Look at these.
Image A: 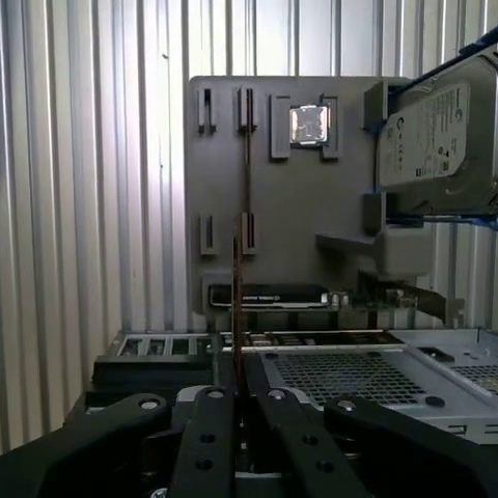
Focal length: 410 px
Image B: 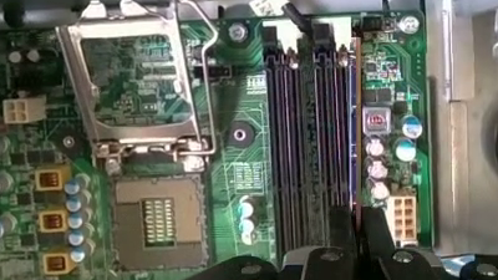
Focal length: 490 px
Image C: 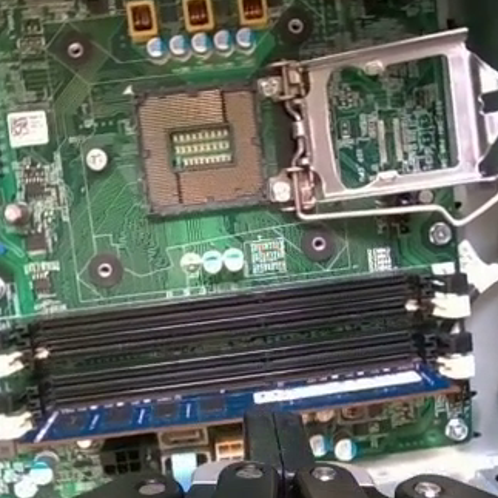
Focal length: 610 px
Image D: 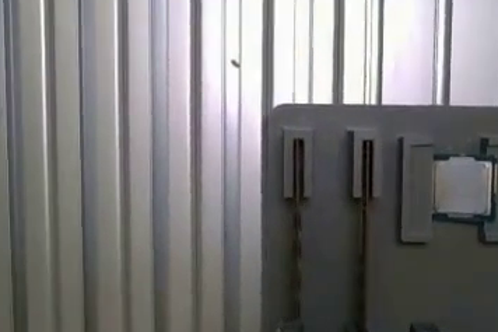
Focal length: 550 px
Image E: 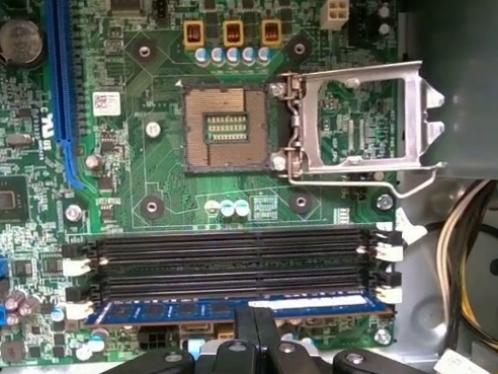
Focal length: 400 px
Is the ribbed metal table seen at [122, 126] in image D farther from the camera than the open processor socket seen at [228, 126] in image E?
Yes.

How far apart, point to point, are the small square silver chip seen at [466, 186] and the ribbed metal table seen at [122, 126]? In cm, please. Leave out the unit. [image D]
19.3

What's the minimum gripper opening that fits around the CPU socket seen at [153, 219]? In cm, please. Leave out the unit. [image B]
3.9

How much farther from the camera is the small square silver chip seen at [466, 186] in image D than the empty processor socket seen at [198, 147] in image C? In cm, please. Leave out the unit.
9.5

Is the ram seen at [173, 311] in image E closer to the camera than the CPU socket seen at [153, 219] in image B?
Yes.

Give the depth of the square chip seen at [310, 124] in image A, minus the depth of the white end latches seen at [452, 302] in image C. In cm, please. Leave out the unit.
16.5

